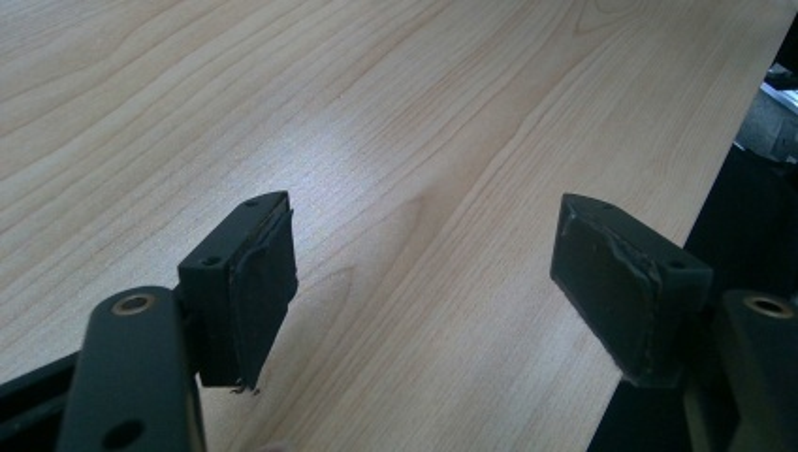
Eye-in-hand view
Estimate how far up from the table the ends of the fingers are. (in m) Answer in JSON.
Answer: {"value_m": 0.044}
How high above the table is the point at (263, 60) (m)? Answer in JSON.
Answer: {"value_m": 0.000}
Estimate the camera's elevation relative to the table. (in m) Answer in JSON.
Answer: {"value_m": 0.139}
